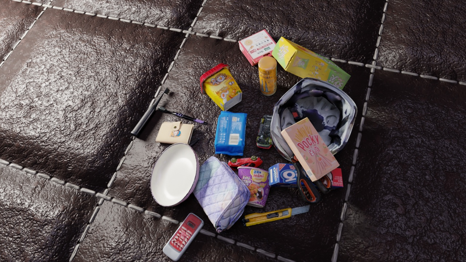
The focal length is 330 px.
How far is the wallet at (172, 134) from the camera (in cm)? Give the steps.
Edges: (158, 132), (192, 133)
Physical size ≈ 11.5 cm
Size in the image = √((192 − 158)² + (133 − 132)²) = 34 px
Depth = focal length × physical size / size in the image = 330 × 11.5 / 34 = 111.6 cm
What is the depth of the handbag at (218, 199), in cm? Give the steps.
Edges: (199, 168), (240, 216)
Physical size ≈ 17.7 cm
Size in the image = √((240 − 199)² + (216 − 168)²) = 63 px
Depth = focal length × physical size / size in the image = 330 × 17.7 / 63 = 92.7 cm
